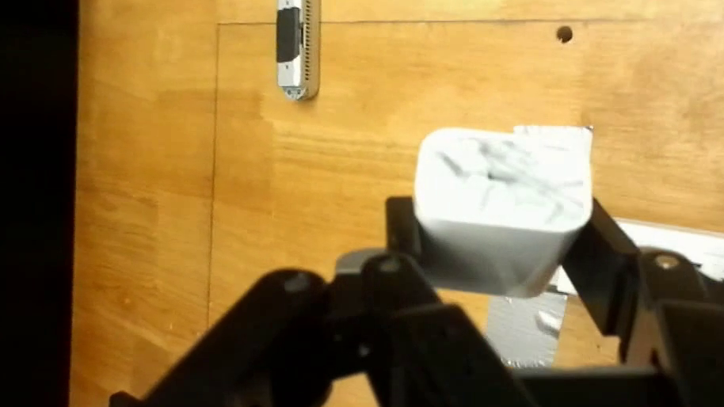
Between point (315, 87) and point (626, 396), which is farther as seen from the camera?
point (315, 87)

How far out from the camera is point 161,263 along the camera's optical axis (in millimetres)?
585

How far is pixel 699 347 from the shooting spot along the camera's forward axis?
0.084m

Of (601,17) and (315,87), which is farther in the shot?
(315,87)

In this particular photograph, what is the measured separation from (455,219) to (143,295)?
534 millimetres

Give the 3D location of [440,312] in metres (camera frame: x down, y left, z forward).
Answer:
(0.018, -0.013, 0.097)

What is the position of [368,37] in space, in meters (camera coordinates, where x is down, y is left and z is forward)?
(-0.117, -0.005, 0.412)

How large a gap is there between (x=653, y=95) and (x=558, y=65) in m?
0.056

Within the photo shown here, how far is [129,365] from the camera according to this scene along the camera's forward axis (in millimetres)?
634

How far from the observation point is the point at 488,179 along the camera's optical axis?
145mm

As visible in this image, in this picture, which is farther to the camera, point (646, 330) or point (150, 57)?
point (150, 57)

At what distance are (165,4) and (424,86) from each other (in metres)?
0.293

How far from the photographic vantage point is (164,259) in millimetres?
580

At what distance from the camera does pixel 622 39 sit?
309mm

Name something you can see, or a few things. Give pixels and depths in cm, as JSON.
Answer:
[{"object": "adaptor", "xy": [503, 188], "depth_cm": 14.4}]

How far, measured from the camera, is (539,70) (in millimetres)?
339

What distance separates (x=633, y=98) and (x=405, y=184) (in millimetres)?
157

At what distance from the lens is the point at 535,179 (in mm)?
144
